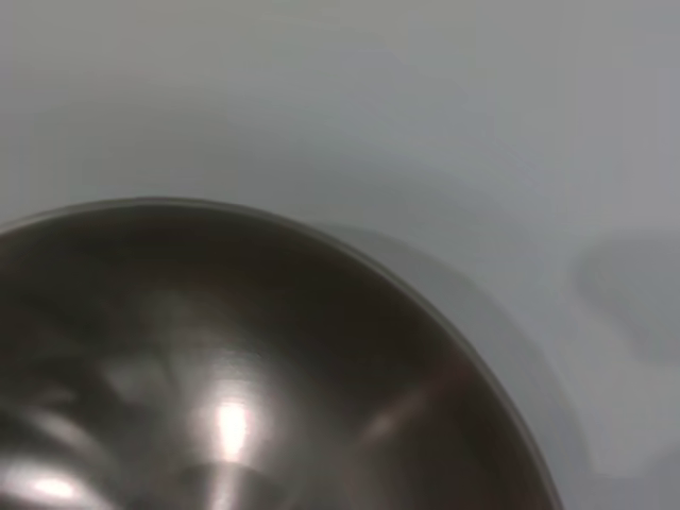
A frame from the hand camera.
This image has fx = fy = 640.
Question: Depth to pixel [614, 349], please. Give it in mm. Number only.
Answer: 250

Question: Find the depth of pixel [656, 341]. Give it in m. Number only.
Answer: 0.250

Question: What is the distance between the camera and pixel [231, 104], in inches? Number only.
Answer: 11.8

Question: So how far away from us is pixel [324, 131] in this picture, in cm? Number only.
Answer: 29.1

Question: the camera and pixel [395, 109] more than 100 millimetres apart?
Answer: Yes

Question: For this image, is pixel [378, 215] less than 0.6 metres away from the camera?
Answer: Yes

